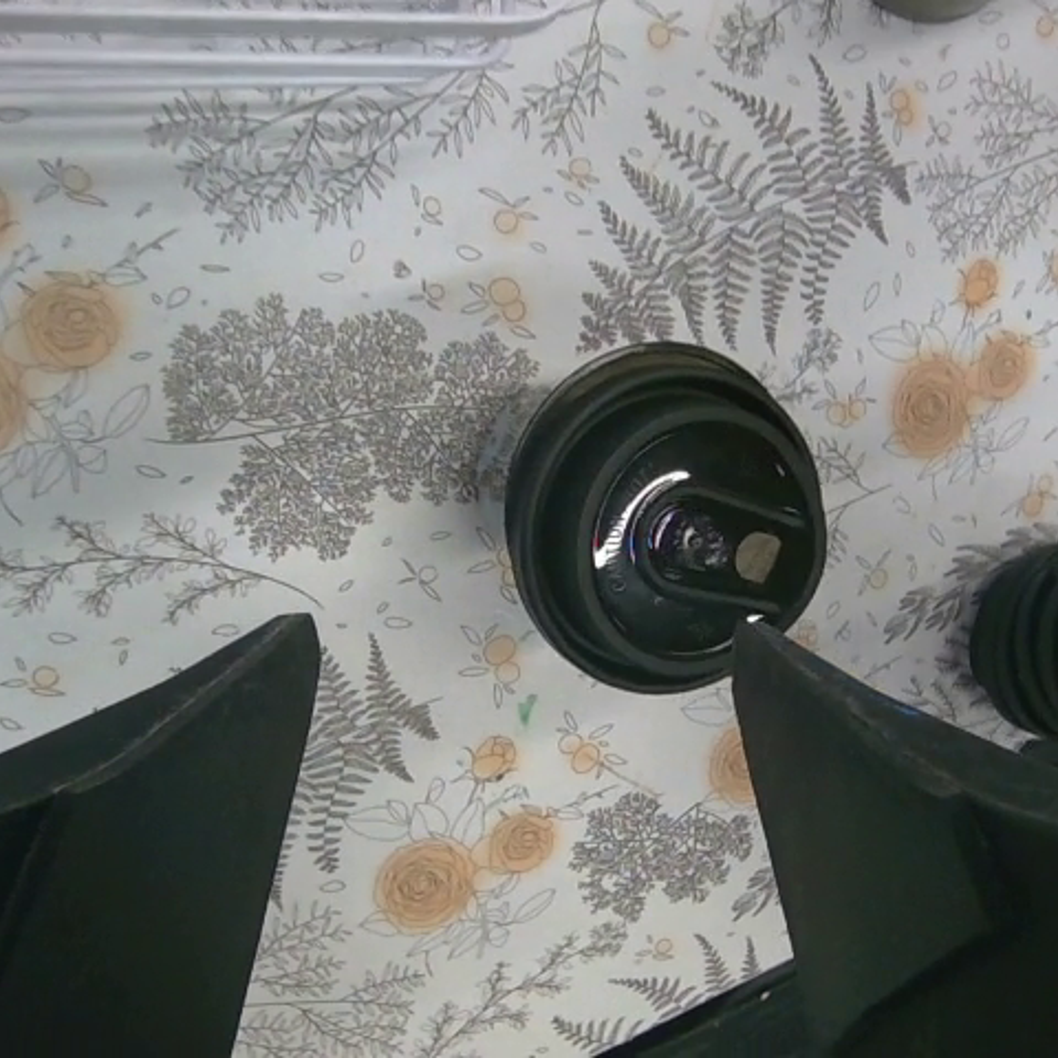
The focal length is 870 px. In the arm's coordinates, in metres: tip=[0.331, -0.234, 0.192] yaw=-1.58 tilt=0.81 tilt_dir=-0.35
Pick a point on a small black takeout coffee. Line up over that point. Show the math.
Small black takeout coffee: at (666, 523)
Going straight down, the gripper lands at: (371, 528)
Offset right in the image ≈ 0.056 m
Offset up in the image ≈ 0.013 m
Image right, in the arm's axes = (cos(yaw), sin(yaw)) = (cos(-1.58), sin(-1.58)) = (-0.009, -1.000)
Image up, in the arm's axes = (-sin(yaw), cos(yaw)) = (1.000, -0.009)
Move = offset right × image right + offset up × image up = 0.056 × (-0.009, -1.000) + 0.013 × (1.000, -0.009) = (0.012, -0.056) m
Target = tip + move = (0.331, -0.234) + (0.012, -0.056) = (0.343, -0.290) m
Distance to move = √(0.012² + (-0.056)²) = 0.057 m
Lined up before the move (within 0.02 m)? 0.057 ≥ 0.02, so no
